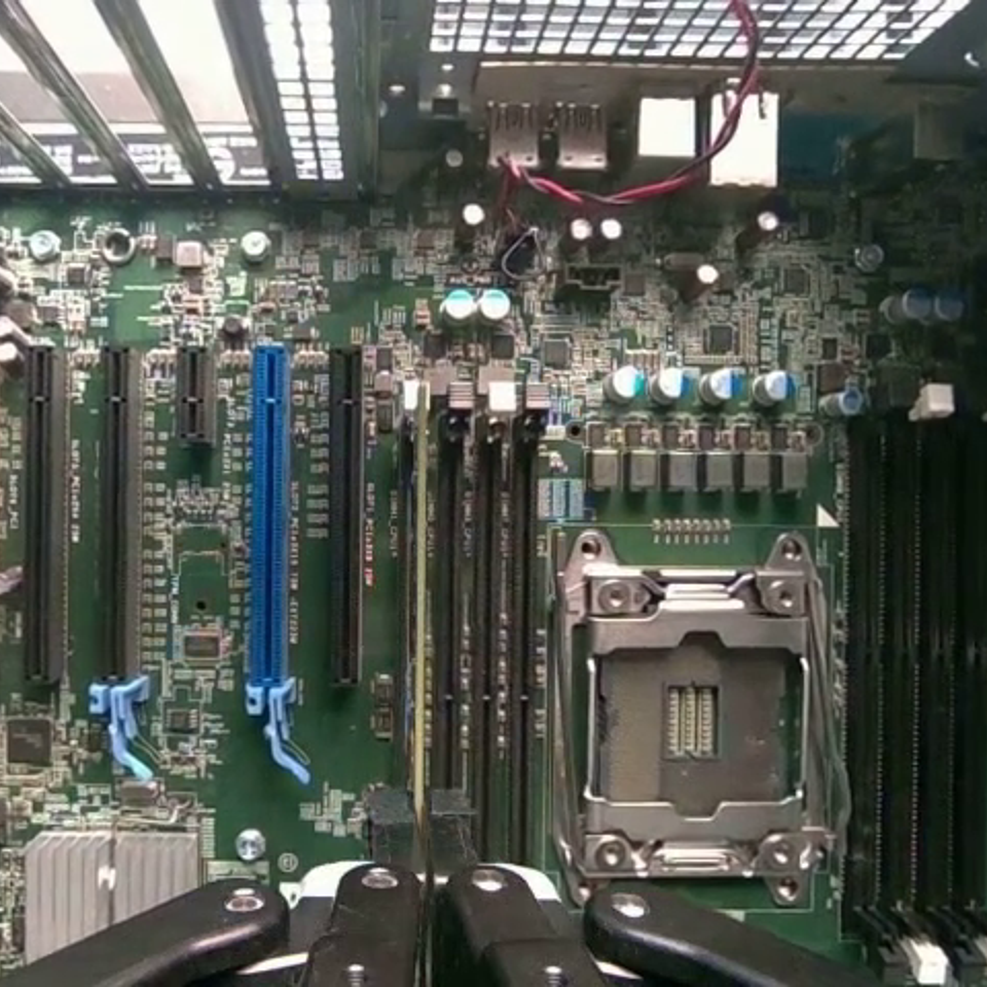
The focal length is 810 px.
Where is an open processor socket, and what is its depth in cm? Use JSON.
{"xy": [691, 712], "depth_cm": 22.2}
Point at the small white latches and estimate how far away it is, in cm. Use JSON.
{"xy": [502, 391], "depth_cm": 20.6}
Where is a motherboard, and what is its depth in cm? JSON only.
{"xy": [196, 599], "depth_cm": 22.4}
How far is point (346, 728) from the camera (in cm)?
22.4
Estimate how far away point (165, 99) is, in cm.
17.3
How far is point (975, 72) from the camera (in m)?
0.19
